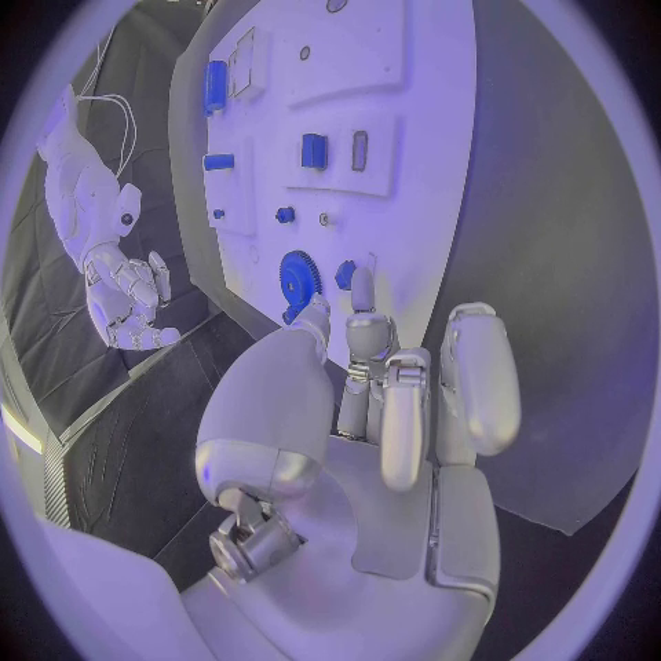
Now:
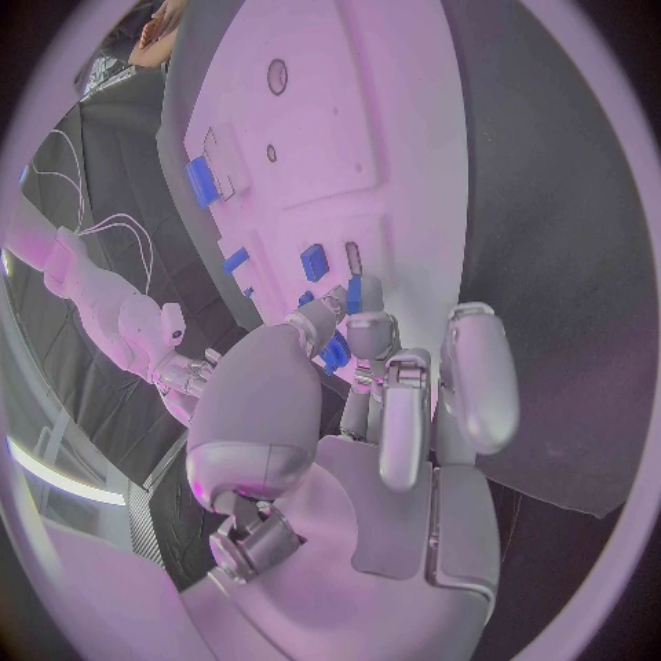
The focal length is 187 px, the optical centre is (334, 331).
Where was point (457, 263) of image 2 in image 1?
[465, 173]
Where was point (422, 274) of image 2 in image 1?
[428, 179]
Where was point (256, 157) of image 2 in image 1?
[286, 58]
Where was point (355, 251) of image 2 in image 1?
[364, 141]
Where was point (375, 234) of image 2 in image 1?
[388, 125]
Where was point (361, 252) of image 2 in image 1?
[370, 142]
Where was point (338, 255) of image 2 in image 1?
[342, 146]
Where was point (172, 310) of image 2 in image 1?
[132, 193]
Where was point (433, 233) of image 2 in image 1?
[445, 138]
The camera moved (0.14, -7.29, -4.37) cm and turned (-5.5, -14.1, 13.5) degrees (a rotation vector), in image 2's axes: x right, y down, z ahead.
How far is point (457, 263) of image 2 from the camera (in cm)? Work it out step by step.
In image 1: (465, 173)
Lens distortion: too large to triangulate
Estimated depth ≈ 9.9 cm
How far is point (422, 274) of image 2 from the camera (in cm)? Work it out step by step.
In image 1: (428, 179)
Lens distortion: too large to triangulate
Estimated depth ≈ 11.8 cm
